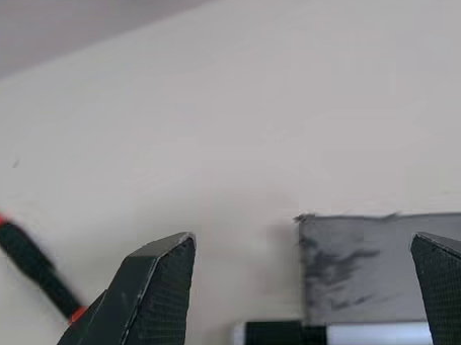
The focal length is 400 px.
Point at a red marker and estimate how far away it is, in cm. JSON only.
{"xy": [31, 261], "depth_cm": 21.4}
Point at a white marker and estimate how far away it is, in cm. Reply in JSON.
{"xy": [332, 337], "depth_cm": 17.0}
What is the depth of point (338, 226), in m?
0.198
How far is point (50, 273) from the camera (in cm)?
20.9
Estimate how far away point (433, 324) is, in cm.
9.4
